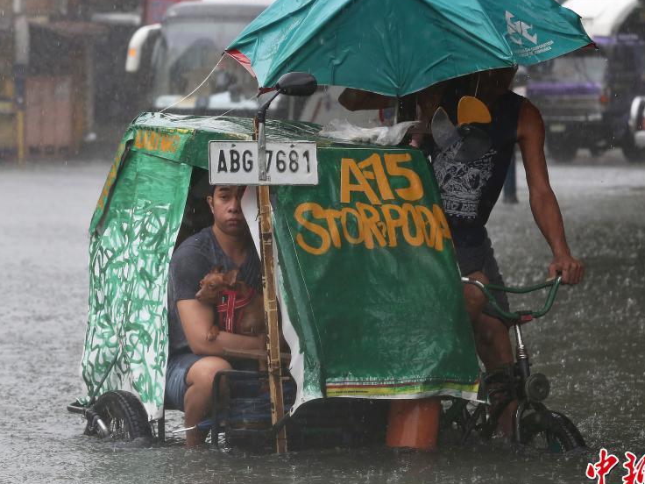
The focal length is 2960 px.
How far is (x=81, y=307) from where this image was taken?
22050 millimetres

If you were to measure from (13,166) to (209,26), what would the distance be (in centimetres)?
673

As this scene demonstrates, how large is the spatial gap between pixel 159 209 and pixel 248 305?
64 cm

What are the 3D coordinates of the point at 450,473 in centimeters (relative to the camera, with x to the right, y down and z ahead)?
(49, 89, 1134)

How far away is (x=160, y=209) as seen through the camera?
41.6ft

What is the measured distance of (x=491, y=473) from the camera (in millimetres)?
11344

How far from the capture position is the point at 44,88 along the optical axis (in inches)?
2734

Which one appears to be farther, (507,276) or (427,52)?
(507,276)

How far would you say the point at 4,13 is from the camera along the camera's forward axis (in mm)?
71501

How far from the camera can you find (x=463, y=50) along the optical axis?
11608mm

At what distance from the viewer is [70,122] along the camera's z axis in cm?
7025

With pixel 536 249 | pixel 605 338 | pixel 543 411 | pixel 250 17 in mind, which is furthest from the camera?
pixel 250 17

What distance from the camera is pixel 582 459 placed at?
11.7 metres

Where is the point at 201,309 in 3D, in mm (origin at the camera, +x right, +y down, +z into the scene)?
(-502, 281, 12243)

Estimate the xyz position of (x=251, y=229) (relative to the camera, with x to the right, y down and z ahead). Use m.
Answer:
(-0.29, -0.05, 12.09)

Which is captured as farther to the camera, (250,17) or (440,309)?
(250,17)

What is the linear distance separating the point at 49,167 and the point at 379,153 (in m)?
46.7

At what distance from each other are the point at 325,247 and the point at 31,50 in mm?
58369

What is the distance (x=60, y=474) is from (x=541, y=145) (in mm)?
2383

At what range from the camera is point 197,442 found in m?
12.4

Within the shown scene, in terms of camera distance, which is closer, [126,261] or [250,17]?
[126,261]

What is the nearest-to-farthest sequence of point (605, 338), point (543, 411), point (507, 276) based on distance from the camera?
point (543, 411) → point (605, 338) → point (507, 276)

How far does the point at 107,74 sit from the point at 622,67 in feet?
48.9
